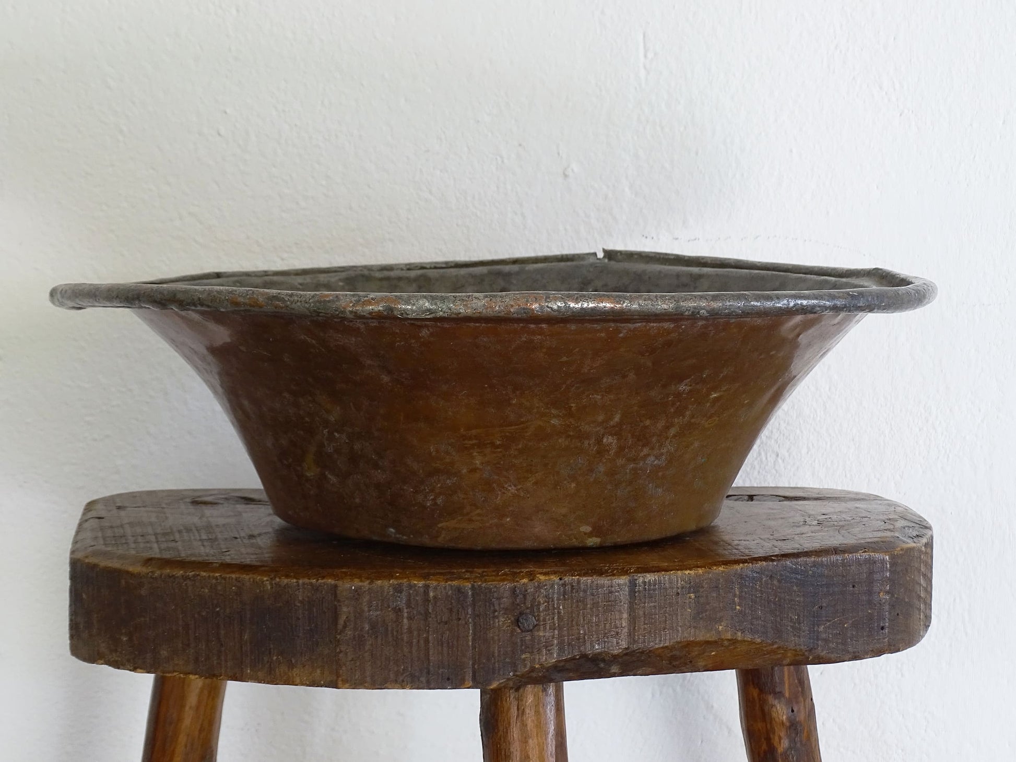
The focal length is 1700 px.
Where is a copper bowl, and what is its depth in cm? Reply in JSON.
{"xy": [508, 385], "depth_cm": 68.3}
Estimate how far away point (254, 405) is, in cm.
73.8
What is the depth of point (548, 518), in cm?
72.0
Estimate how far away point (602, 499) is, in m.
0.722
